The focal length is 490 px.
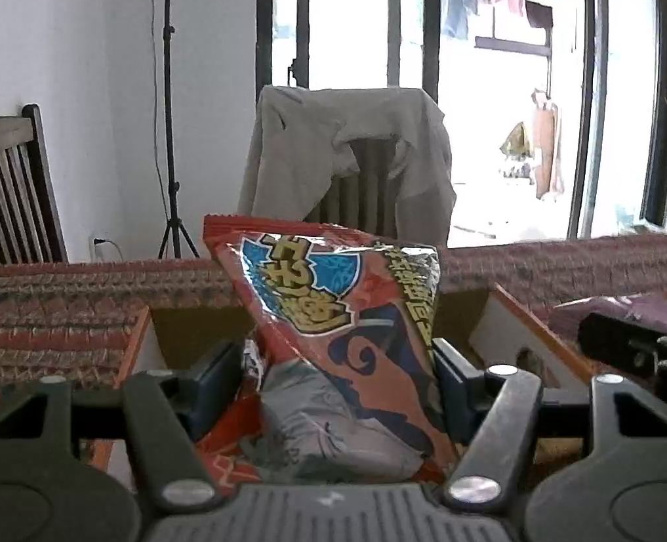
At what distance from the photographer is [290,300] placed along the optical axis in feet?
0.53

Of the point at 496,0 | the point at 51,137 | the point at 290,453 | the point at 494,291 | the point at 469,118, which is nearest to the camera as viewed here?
the point at 290,453

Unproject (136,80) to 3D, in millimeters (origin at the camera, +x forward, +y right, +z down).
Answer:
(1695, -772, -728)

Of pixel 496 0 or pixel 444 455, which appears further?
pixel 496 0

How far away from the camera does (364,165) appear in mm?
1239

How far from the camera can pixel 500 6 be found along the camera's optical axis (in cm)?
315.2

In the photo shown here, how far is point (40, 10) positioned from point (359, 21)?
4.524ft

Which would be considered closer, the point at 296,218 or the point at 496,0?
the point at 296,218

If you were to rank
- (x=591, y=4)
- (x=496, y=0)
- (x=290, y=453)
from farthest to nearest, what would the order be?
(x=496, y=0) > (x=591, y=4) > (x=290, y=453)

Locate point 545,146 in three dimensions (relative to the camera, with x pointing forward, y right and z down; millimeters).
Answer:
(3746, 1786, -1015)

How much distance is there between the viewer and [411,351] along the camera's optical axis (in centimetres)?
14.5

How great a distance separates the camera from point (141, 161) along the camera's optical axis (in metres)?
1.81

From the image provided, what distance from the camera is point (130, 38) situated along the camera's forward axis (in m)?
1.63

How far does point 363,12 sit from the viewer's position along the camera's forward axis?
1.95m

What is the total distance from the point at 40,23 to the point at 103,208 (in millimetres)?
771

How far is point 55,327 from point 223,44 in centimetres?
158.3

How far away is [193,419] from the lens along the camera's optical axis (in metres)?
0.10

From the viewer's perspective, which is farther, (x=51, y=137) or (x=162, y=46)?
(x=162, y=46)

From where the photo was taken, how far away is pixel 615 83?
226.2cm

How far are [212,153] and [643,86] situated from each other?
2.40 m

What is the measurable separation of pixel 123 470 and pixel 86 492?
0.766ft

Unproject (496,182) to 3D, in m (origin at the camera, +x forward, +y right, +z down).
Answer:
(3.784, 1.327, -0.706)

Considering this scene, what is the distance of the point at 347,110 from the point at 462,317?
851 millimetres
